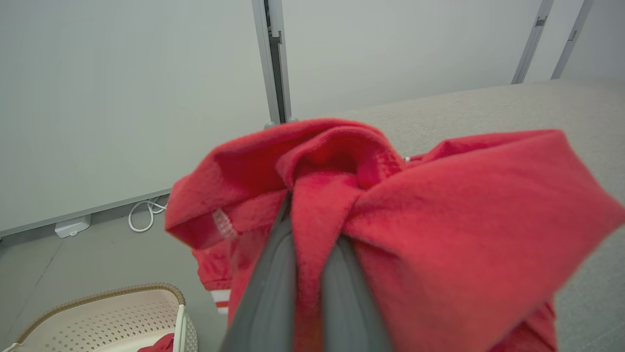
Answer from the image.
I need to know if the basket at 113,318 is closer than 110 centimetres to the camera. yes
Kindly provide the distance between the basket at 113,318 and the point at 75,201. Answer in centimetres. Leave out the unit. 47.1
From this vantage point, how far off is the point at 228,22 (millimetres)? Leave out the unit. 607
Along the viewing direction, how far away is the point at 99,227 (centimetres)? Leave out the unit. 78.5
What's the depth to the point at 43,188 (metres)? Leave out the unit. 0.663
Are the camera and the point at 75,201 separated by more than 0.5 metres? yes
